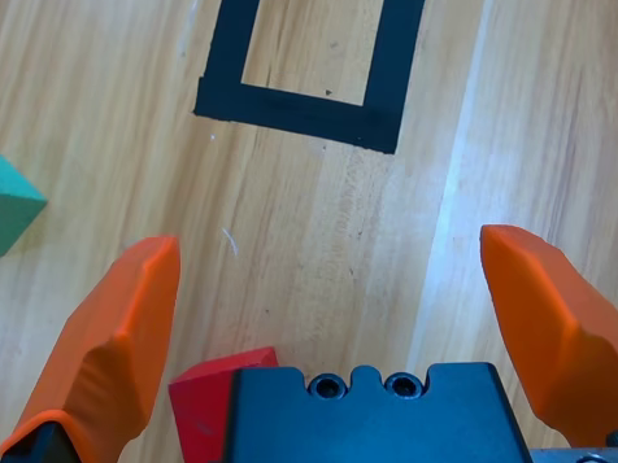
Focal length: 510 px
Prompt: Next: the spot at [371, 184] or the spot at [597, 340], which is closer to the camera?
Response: the spot at [597, 340]

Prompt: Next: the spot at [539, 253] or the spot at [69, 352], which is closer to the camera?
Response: the spot at [69, 352]

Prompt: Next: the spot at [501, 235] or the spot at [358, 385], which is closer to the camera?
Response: the spot at [358, 385]

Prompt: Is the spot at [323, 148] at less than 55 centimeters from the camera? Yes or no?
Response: yes

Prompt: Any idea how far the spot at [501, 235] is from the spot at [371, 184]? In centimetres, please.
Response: 12.5 centimeters

